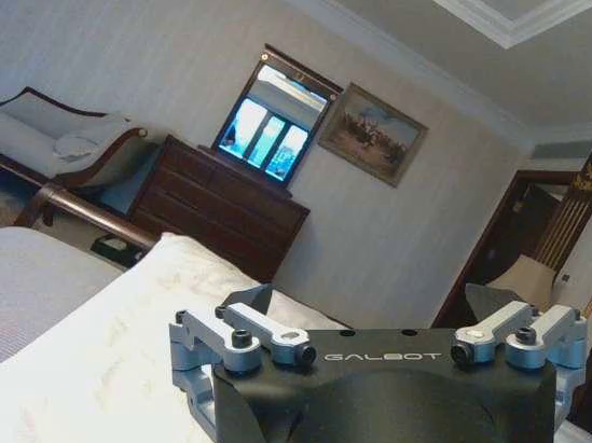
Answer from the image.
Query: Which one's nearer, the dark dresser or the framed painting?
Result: The dark dresser.
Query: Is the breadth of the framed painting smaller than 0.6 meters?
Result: No.
